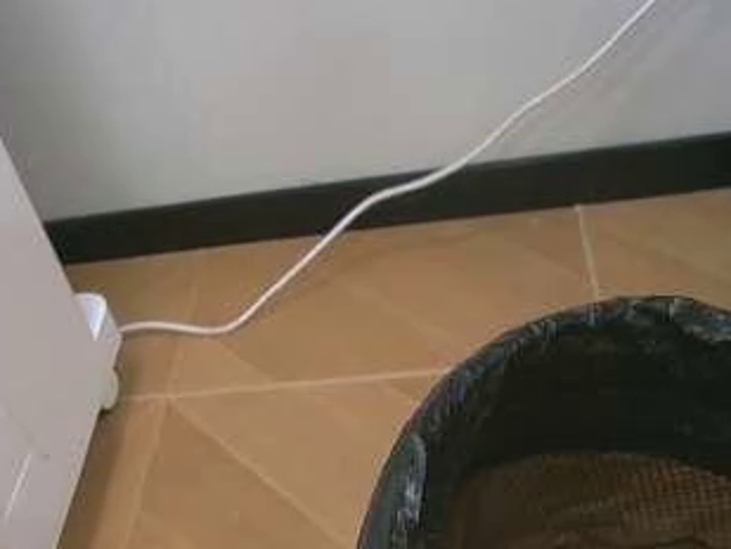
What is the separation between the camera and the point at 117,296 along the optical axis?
100.5 cm

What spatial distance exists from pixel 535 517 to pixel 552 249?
0.664 meters

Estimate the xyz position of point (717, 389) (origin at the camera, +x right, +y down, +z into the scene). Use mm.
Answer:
(106, 35, 283)

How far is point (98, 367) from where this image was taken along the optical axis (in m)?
0.794

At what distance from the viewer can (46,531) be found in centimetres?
64.8

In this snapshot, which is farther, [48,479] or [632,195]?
[632,195]

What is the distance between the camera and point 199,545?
0.719m

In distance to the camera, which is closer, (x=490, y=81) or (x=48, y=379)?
(x=48, y=379)

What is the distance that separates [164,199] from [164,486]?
36.3cm

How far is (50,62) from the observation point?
93.3cm

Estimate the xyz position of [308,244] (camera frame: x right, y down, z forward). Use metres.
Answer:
(-0.062, -0.030, 1.020)

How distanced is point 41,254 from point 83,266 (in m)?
0.350

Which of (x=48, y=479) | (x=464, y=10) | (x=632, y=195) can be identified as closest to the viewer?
(x=48, y=479)

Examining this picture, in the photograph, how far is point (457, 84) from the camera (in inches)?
36.60

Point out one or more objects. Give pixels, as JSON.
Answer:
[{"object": "white cable", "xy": [457, 164]}]

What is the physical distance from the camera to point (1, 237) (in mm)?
659

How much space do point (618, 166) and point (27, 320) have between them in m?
0.597

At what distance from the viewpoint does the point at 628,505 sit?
31.1 centimetres
